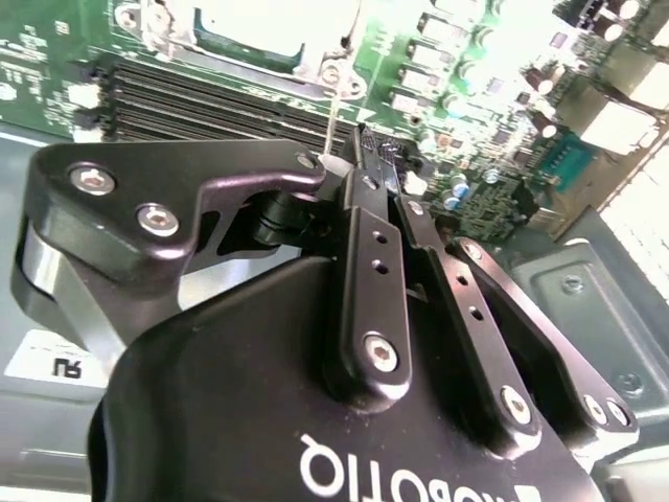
The picture puts the spot at [551, 112] at a depth of 188 millimeters.
Relative to the camera, the spot at [26, 49] sits at a depth of 168 millimeters.
The distance from the camera to the spot at [474, 129] is 194 millimeters.
